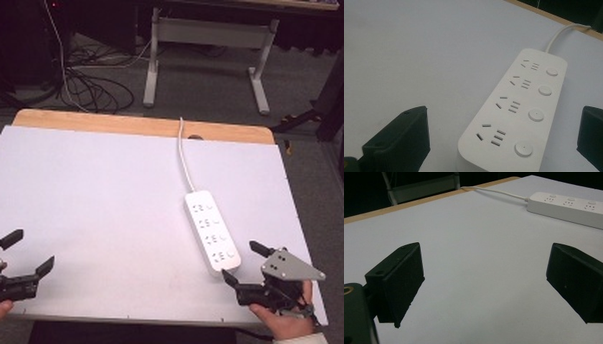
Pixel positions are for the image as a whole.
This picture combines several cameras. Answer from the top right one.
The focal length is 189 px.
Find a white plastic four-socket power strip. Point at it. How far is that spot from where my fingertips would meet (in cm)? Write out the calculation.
Where the fingertips would meet: pixel (497, 114), depth ≈ 11.2 cm
White plastic four-socket power strip: pixel (514, 124), depth ≈ 17.0 cm
Forward = object depth − fingertip depth = 17.0 − 11.2 = 5.8 cm
Right of the fingertips ≈ 2.1 cm
Down from the fingertips ≈ 1.2 cm
Total distance = √(forward² + right² + down²) = √(5.8² + 2.1² + 1.2²) = 6.3 cm
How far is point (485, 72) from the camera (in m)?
0.275
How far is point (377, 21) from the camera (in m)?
0.351
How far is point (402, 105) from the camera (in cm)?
21.3
